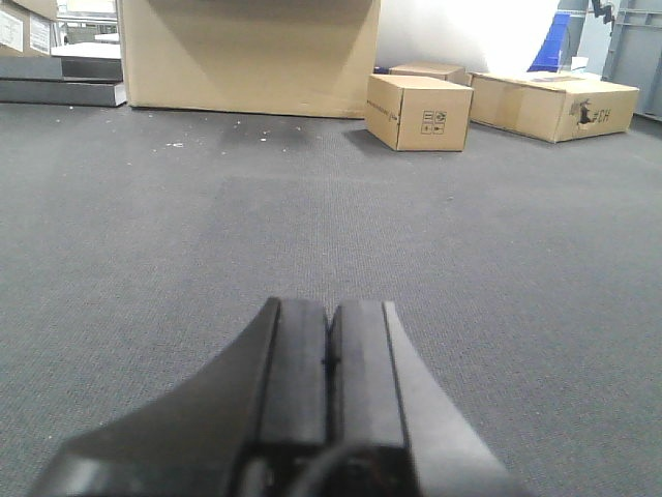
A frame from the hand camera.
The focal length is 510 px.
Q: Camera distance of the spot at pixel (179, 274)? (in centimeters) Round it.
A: 40cm.
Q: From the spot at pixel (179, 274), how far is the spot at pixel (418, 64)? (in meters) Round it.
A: 0.83m.
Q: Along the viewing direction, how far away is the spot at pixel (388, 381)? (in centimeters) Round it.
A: 9cm.
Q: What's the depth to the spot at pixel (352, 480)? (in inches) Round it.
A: 3in.
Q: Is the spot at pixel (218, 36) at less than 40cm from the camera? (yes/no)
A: No.
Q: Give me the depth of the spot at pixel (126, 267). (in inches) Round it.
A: 16in.
